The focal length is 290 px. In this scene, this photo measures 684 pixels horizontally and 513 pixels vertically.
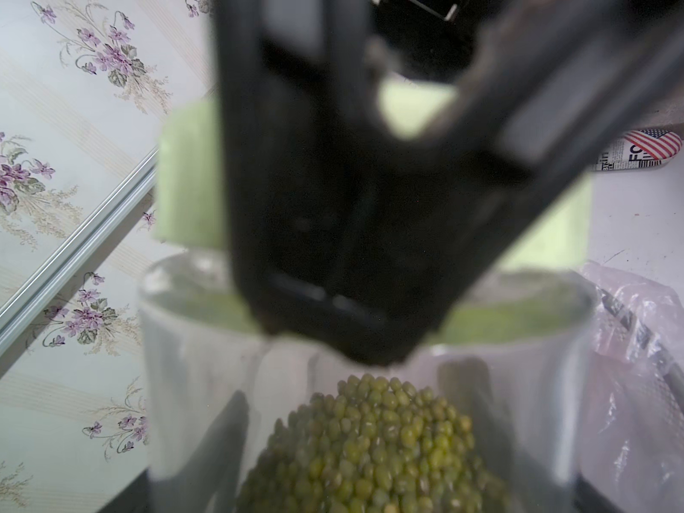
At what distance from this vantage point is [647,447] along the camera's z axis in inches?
5.18

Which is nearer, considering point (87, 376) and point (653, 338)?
point (653, 338)

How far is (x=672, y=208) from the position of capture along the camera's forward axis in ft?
1.286

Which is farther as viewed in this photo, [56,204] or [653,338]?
[56,204]

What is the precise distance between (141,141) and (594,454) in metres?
0.671

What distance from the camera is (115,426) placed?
1.724 feet

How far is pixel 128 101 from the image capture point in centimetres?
49.9

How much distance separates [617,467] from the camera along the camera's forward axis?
140 mm

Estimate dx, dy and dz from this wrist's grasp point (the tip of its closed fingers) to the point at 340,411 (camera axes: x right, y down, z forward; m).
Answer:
(-0.006, 0.005, 0.013)

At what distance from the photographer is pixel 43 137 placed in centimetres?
43.5

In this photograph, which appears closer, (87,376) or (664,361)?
(664,361)

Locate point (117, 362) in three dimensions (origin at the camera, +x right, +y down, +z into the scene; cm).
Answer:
(-38.3, 16.9, 52.1)

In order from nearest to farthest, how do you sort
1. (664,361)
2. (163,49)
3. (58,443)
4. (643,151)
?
(664,361)
(643,151)
(58,443)
(163,49)

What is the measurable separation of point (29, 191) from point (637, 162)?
0.918 m

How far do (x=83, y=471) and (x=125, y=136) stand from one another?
520 mm

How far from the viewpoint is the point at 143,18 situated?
1.648 feet

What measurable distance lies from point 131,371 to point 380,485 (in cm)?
62.4

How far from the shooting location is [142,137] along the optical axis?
1.697 ft

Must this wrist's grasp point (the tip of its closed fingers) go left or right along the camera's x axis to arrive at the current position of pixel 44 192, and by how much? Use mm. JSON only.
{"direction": "left", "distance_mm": 432}

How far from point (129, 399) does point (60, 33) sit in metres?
0.548

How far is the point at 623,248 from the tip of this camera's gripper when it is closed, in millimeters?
513

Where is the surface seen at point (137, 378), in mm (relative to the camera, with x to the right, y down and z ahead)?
(-364, 205, 543)

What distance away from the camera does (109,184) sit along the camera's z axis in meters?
0.491

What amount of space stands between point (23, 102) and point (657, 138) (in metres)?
0.938

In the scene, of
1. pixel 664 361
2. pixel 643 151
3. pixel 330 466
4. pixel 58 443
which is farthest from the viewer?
pixel 58 443

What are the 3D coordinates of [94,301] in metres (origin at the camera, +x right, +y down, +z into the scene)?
(-0.397, 0.068, 0.492)

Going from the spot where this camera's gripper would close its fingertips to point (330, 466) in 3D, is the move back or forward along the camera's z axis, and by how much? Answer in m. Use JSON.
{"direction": "back", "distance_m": 0.024}
